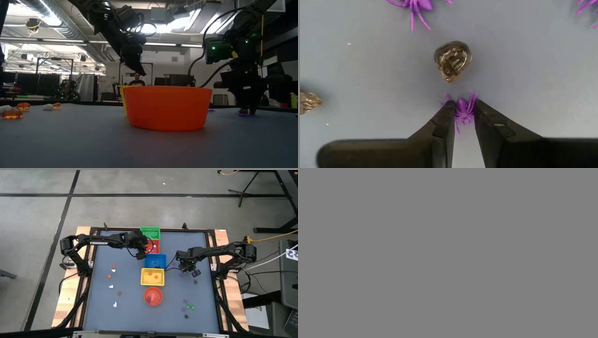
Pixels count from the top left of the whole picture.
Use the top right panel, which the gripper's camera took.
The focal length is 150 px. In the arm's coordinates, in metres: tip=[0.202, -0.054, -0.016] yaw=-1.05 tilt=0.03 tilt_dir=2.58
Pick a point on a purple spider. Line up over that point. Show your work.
Purple spider: at (463, 103)
Spot straight below the gripper: (462, 110)
Gap right in the image ≈ 0.000 m
Gap up in the image ≈ 0.009 m
Image right, in the arm's axes = (cos(yaw), sin(yaw)) = (cos(-1.05), sin(-1.05)) = (0.498, -0.867)
Image up, in the arm's axes = (-sin(yaw), cos(yaw)) = (0.867, 0.498)
Move = gap right × image right + gap up × image up = 0.000 × (0.498, -0.867) + 0.009 × (0.867, 0.498) = (0.008, 0.004) m
Target = tip + move = (0.202, -0.054) + (0.008, 0.004) = (0.210, -0.050) m
Distance to move = √(0.008² + 0.004²) = 0.009 m
Lined up already (within 0.02 m)? 0.009 < 0.02, so yes
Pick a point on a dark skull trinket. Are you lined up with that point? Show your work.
Dark skull trinket: at (453, 59)
Spot straight below the gripper: (462, 110)
Gap right in the image ≈ -0.007 m
Gap up in the image ≈ 0.040 m
Image right, in the arm's axes = (cos(yaw), sin(yaw)) = (cos(-1.05), sin(-1.05)) = (0.498, -0.867)
Image up, in the arm's axes = (-sin(yaw), cos(yaw)) = (0.867, 0.498)
Move = gap right × image right + gap up × image up = -0.007 × (0.498, -0.867) + 0.040 × (0.867, 0.498) = (0.031, 0.026) m
Target = tip + move = (0.202, -0.054) + (0.031, 0.026) = (0.233, -0.028) m
Distance to move = √(0.031² + 0.026²) = 0.040 m
Lined up (within 0.02 m)? 0.040 ≥ 0.02, so no
